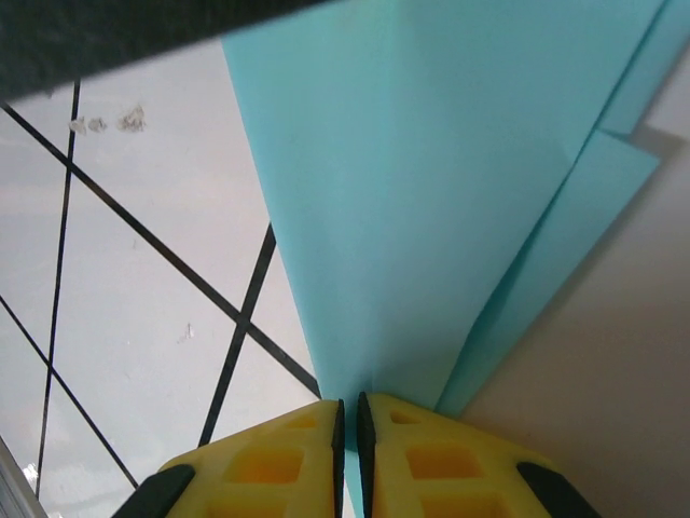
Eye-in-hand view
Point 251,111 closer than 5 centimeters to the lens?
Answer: No
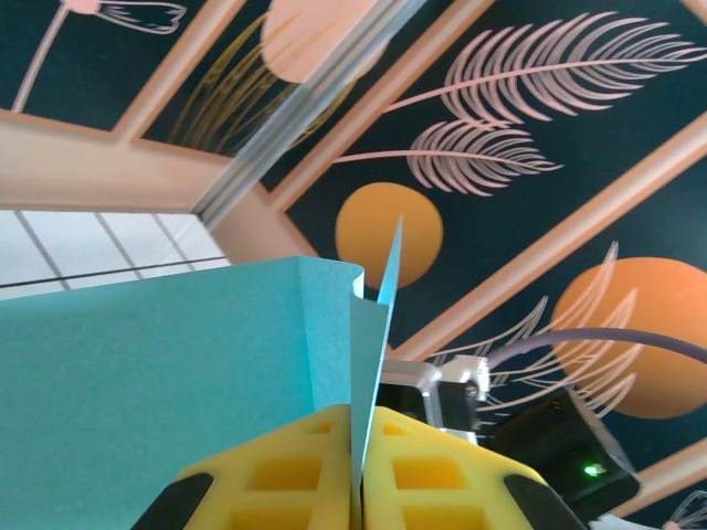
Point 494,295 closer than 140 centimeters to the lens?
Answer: Yes
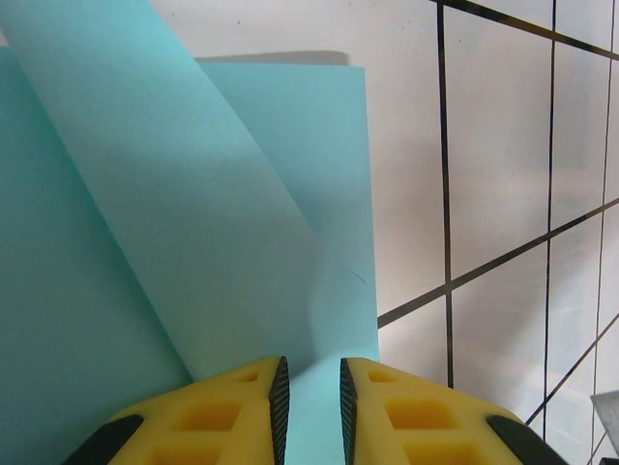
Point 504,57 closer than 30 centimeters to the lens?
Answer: Yes
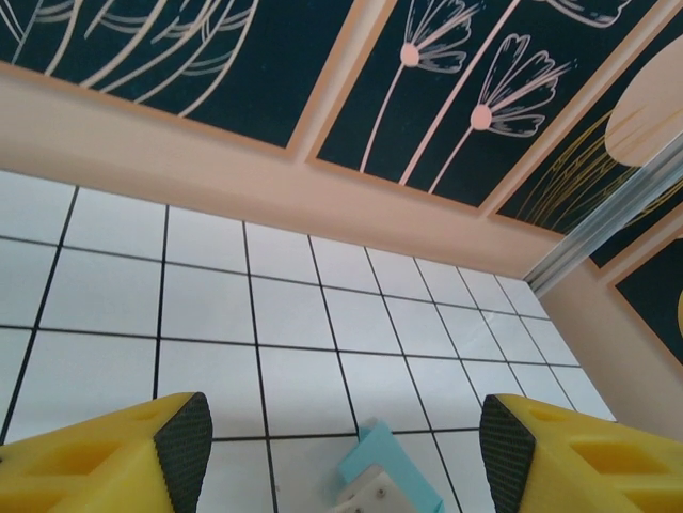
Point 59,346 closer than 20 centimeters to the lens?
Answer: No
